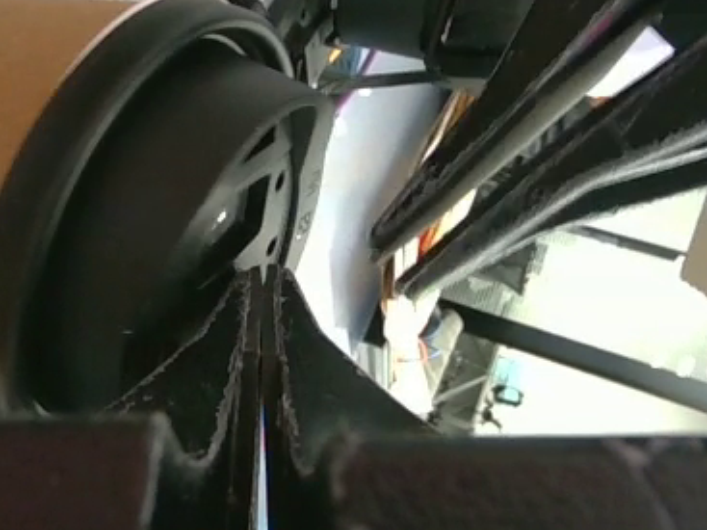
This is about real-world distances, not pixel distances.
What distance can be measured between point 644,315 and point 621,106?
13.652 feet

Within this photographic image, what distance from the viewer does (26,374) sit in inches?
4.21

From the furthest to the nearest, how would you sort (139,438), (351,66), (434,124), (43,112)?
(434,124) → (351,66) → (43,112) → (139,438)

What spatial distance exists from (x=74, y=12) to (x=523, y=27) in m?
0.074

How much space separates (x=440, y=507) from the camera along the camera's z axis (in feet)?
0.108

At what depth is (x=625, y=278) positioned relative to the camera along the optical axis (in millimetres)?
4063

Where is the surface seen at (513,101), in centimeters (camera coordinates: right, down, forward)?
(2.6, -2.7, 12.6)

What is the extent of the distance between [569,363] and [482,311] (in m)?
0.491

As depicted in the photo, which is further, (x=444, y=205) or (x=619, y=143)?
(x=444, y=205)

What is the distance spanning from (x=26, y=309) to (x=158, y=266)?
0.063ft

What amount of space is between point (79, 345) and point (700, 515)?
0.293ft

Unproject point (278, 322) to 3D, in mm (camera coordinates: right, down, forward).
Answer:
(-11, 8, 113)

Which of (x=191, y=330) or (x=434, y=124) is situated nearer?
(x=191, y=330)

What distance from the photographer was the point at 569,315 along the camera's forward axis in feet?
13.359

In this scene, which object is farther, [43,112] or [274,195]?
[274,195]

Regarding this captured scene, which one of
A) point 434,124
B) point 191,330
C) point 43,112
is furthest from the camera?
point 434,124

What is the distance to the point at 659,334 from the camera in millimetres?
3994

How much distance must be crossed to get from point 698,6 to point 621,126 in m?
0.025

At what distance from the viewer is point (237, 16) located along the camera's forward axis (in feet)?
0.423

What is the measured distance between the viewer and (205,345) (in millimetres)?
102

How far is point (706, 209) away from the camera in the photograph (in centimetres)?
108.9

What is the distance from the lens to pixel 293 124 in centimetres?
13.2

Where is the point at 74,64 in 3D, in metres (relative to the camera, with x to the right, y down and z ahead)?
(-0.041, -0.029, 0.105)
